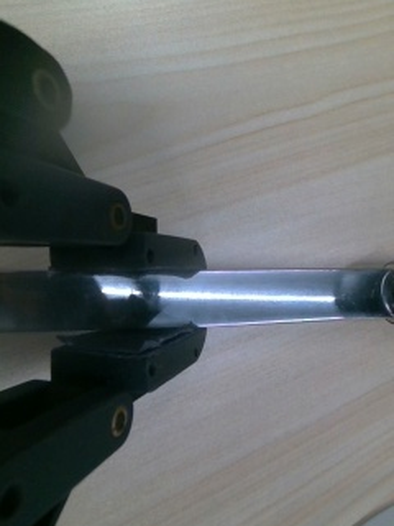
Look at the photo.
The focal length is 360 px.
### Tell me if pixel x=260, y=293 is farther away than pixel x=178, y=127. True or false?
False.

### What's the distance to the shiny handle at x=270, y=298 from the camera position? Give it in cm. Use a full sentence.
The z-distance from the camera to the shiny handle at x=270, y=298 is 9.7 centimeters.

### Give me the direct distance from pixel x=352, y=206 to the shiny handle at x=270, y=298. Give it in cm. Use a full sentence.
As the crow flies, pixel x=352, y=206 to the shiny handle at x=270, y=298 is 6.1 centimeters.

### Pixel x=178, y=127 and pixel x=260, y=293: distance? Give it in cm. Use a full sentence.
The straight-line distance between pixel x=178, y=127 and pixel x=260, y=293 is 6.1 centimeters.

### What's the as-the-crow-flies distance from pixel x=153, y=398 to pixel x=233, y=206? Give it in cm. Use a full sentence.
Pixel x=153, y=398 and pixel x=233, y=206 are 6.8 centimeters apart.

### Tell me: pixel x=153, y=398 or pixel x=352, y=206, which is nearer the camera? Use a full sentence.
Of the two, pixel x=153, y=398 and pixel x=352, y=206, the one nearest the camera is pixel x=153, y=398.

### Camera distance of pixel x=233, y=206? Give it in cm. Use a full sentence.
The camera is separated from pixel x=233, y=206 by 12.1 centimeters.

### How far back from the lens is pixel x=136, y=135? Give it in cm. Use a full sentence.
Pixel x=136, y=135 is at a depth of 11.4 centimeters.

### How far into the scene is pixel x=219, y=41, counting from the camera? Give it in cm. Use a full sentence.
Pixel x=219, y=41 is at a depth of 12.2 centimeters.

